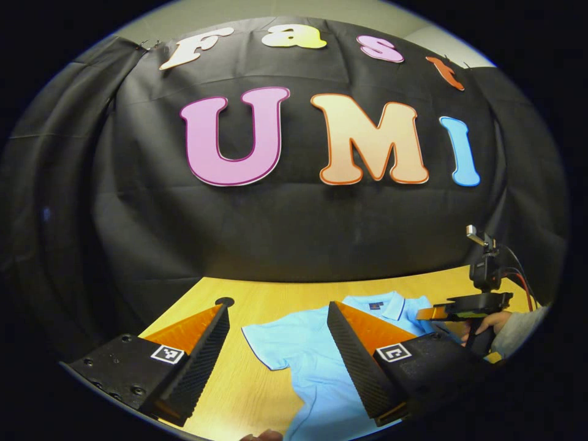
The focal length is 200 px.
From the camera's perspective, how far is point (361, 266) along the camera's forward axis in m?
0.529

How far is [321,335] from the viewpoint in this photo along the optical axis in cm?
32.1

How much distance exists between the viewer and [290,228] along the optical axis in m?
0.503

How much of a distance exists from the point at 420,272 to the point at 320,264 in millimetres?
357

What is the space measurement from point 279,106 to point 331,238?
0.418 metres

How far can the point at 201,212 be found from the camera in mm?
493

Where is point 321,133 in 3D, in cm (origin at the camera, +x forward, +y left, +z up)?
(45.1, -7.4, 25.1)

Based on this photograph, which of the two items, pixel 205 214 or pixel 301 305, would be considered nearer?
pixel 301 305

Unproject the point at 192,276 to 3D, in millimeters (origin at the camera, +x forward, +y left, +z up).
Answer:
(543, 322, -204)

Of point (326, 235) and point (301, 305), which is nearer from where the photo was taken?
point (301, 305)

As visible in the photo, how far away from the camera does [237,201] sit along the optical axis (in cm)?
48.6

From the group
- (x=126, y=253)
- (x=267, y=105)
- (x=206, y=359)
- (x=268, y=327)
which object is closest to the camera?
(x=206, y=359)

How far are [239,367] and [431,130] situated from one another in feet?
2.702

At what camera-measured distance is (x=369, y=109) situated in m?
0.439

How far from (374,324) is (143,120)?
2.588ft

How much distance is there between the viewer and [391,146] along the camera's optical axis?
1.477 ft

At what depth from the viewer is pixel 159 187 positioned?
0.474 m

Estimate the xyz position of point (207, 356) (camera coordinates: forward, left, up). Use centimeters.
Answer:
(7.5, 4.6, -8.6)

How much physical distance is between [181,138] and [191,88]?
8.45 inches

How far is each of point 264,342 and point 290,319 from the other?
8.8 centimetres

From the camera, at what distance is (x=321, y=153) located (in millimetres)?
461

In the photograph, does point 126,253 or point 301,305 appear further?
point 126,253

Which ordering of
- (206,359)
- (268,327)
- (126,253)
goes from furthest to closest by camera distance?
1. (126,253)
2. (268,327)
3. (206,359)
